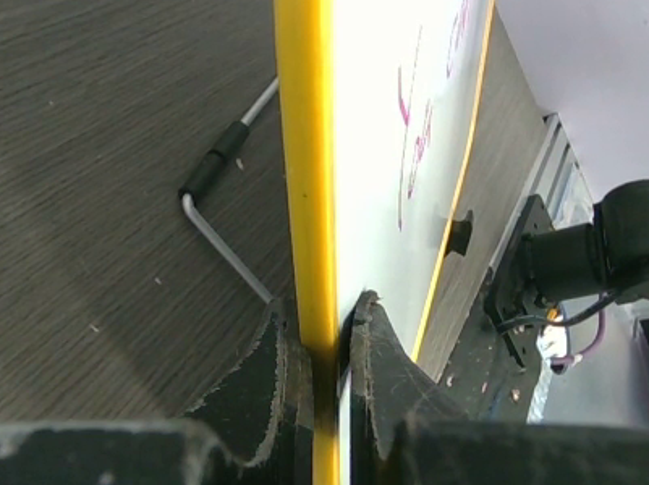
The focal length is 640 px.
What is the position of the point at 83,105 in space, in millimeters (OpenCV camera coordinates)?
(-94, -53, 248)

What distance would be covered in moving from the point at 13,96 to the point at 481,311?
36.4 cm

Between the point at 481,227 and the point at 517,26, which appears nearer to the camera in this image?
the point at 481,227

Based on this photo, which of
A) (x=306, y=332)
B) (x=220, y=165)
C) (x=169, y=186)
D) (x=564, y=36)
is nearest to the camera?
(x=306, y=332)

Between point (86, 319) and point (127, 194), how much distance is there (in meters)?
0.05

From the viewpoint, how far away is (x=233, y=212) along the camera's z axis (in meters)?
0.30

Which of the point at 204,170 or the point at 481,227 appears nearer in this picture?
the point at 204,170

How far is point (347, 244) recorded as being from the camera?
0.11 meters

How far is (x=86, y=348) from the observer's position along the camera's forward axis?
22.6 centimetres

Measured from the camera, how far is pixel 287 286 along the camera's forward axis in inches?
12.38

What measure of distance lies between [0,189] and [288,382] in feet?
0.54

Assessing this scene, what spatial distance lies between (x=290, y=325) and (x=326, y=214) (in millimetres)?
36

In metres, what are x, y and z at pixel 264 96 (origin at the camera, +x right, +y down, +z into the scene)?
(-0.032, -0.077, 0.337)

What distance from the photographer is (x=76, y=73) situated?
0.819 feet

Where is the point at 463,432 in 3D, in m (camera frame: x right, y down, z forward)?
(0.007, 0.010, 0.034)

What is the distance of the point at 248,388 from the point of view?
3.59 inches

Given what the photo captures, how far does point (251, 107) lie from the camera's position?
0.33 metres

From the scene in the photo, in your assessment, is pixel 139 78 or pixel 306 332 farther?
pixel 139 78

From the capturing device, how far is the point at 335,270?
0.336ft

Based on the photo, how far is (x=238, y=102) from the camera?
1.056 ft

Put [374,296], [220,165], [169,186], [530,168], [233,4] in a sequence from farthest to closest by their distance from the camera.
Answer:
[530,168] → [233,4] → [220,165] → [169,186] → [374,296]

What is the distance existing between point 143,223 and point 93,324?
1.87 inches

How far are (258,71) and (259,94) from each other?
13 millimetres
